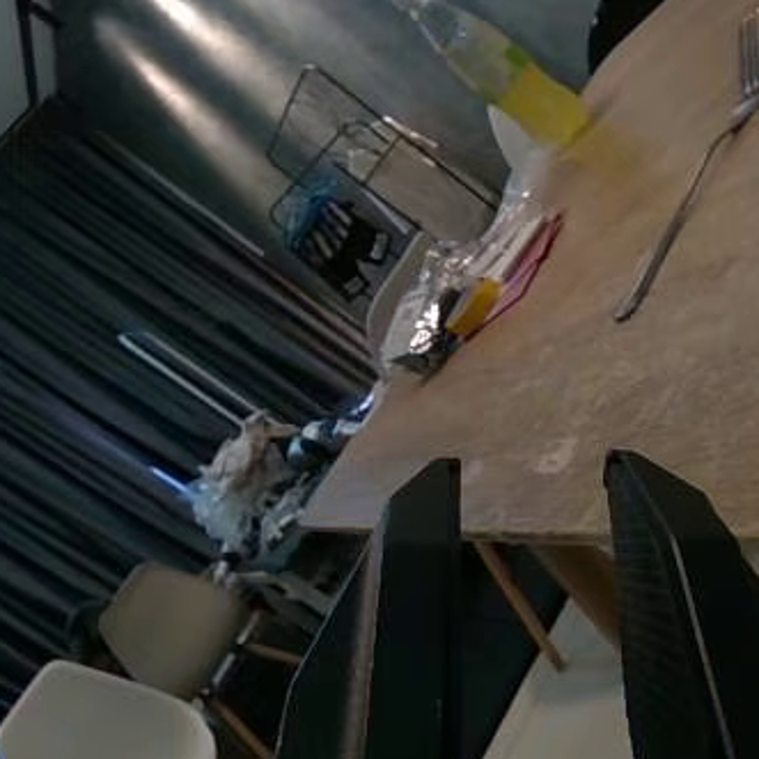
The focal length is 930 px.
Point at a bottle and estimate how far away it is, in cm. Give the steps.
Position in the image: (484, 56)
Opposite edges: (469, 86), (507, 40)
Apparent size = √((507 - 469)² + (86 - 40)²) = 60 px
True size ≈ 5.6 cm
Depth = focal length · true size / apparent size = 930 · 5.6 / 60 = 86.8 cm
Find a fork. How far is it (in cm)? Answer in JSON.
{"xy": [748, 102], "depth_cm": 50.7}
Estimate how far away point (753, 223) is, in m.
0.392
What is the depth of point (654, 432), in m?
0.347
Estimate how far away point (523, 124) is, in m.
0.925
